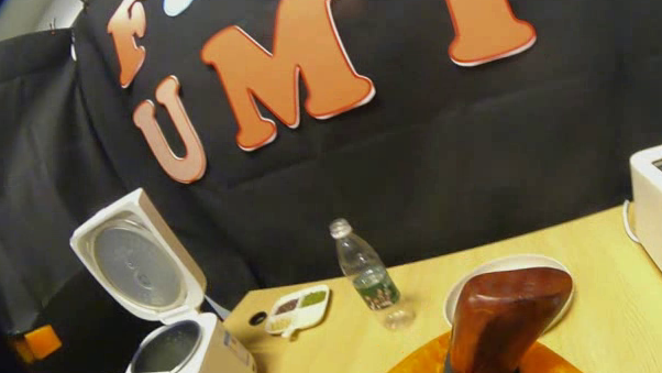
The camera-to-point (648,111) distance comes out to 42.4 centimeters.
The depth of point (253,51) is 70.9 centimeters.
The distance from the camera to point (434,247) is 73.1 centimeters.
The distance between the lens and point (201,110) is 83.0 centimeters.
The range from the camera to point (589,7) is 40.8 centimeters.
